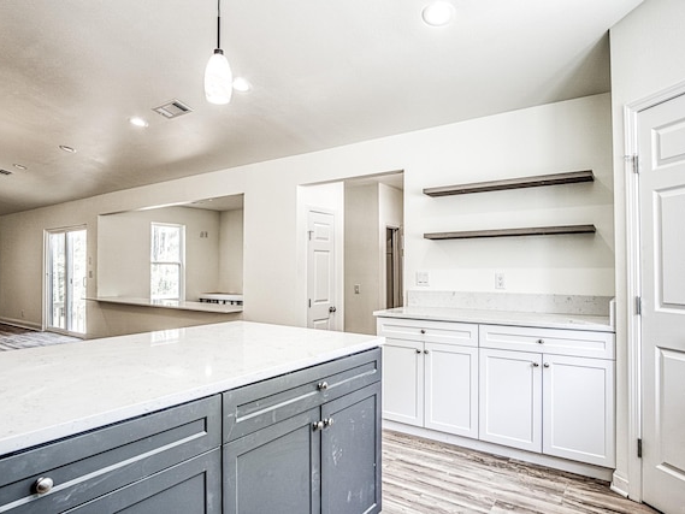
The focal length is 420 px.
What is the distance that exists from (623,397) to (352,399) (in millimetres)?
1675

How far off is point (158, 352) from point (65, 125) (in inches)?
150

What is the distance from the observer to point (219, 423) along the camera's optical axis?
1.28 meters

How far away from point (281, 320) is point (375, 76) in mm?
2781

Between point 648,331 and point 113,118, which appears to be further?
point 113,118

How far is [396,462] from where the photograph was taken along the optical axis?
2764 mm

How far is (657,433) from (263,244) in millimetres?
3846

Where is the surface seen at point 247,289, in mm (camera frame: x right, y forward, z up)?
(-1146, 5003, -391)

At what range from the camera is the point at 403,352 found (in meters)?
3.22

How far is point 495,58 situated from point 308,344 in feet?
7.13

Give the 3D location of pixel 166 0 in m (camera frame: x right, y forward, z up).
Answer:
(-0.99, 2.34, 1.45)

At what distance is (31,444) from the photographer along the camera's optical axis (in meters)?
0.87

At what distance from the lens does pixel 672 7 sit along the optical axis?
2115mm

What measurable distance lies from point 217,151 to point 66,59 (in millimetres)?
1798

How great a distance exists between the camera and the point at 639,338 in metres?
2.32

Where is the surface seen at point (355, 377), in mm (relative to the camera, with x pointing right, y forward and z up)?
(58, 1855, -534)

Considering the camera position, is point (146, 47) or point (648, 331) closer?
point (648, 331)

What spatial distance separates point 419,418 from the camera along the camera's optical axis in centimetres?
313

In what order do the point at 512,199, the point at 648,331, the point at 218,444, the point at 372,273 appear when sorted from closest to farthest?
1. the point at 218,444
2. the point at 648,331
3. the point at 512,199
4. the point at 372,273

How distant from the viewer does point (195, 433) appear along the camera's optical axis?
3.96ft

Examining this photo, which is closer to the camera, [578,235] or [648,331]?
[648,331]

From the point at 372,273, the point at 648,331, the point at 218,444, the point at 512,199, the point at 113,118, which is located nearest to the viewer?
the point at 218,444

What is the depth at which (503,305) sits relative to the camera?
3.31m
